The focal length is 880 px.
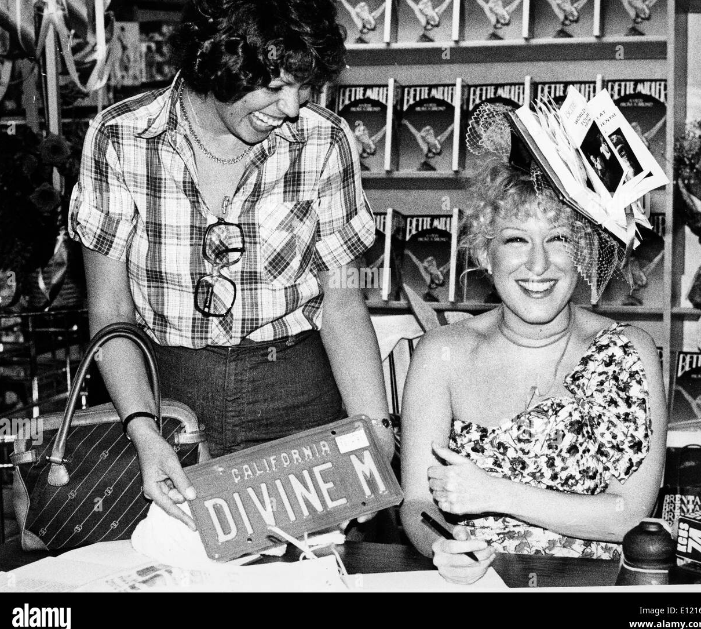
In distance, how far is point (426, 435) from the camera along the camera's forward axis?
1786 mm

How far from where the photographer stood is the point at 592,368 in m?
1.76

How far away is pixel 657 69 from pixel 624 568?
2.33 meters

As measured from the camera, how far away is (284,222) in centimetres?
192

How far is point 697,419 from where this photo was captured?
3170 mm

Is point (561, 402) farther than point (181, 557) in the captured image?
Yes

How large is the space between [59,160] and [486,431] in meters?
1.82

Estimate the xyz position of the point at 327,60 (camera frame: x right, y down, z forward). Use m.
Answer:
(-0.05, -0.49, 1.71)

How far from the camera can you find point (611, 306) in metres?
3.15

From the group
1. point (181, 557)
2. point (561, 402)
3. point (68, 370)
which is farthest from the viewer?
point (68, 370)

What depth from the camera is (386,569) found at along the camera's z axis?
144 centimetres

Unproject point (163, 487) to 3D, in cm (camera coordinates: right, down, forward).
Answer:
(-32, 30, 152)

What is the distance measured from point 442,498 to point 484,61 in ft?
7.28

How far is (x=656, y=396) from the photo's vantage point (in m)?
1.72

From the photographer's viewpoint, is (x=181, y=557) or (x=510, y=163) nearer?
(x=181, y=557)

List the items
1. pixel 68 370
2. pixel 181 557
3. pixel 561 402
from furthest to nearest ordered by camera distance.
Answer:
pixel 68 370 > pixel 561 402 > pixel 181 557

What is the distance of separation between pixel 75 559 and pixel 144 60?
220 cm

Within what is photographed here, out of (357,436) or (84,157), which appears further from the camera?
(84,157)

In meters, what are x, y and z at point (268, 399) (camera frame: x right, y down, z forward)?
(-0.18, 0.19, 1.93)

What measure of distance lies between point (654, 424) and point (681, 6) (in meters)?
2.02

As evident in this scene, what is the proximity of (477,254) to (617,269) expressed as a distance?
0.32 m

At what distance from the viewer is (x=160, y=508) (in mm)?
1477
